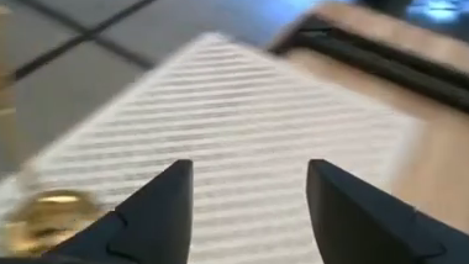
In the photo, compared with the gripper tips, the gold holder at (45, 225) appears lower.
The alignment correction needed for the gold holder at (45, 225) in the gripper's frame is 5.0 in left and 4.3 in down.
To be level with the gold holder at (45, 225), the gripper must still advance 5.1 in.
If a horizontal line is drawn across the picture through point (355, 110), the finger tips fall below it.
